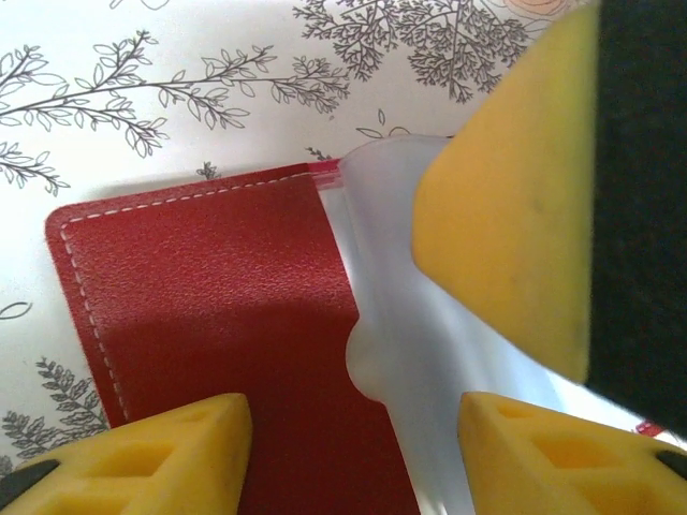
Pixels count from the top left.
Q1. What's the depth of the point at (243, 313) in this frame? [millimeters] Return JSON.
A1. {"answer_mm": 100}

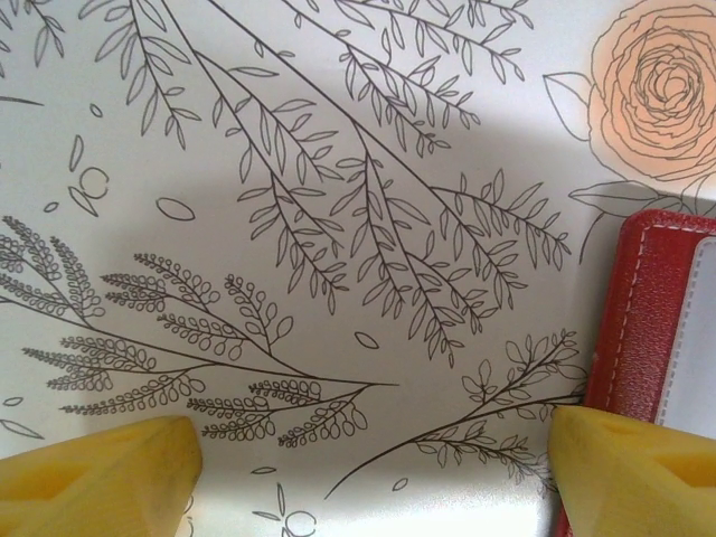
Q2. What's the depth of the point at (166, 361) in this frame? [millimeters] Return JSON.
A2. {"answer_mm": 91}

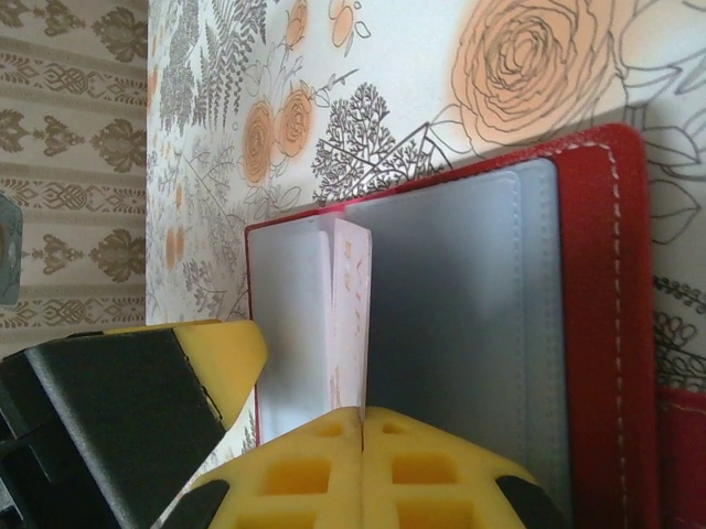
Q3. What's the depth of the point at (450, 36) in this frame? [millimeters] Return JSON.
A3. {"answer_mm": 102}

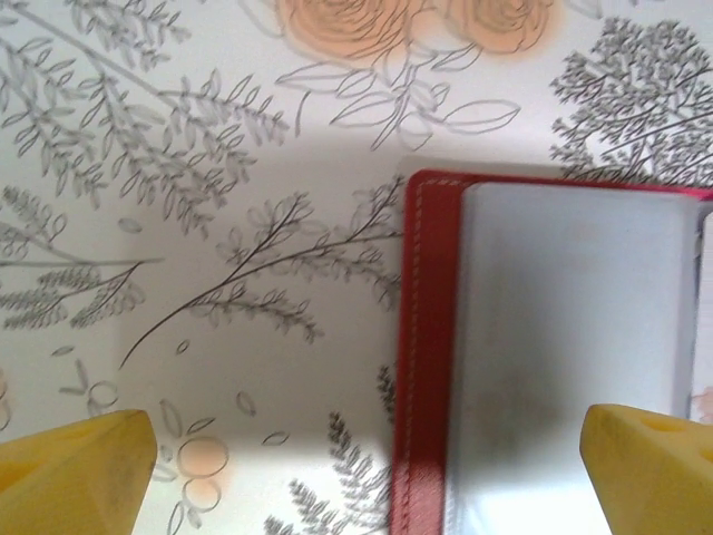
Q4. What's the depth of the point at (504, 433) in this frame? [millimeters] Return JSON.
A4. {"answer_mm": 112}

